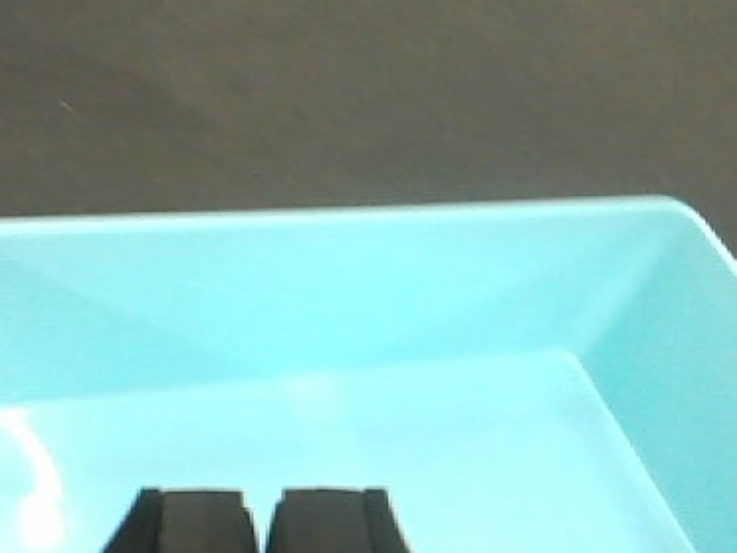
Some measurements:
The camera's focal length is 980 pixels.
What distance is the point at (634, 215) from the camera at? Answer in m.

0.424

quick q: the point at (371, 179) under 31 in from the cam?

Yep.

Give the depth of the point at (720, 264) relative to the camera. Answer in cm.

43.1

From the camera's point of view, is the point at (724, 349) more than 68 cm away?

Nope.

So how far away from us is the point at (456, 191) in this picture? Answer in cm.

60.6

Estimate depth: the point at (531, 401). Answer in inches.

18.6

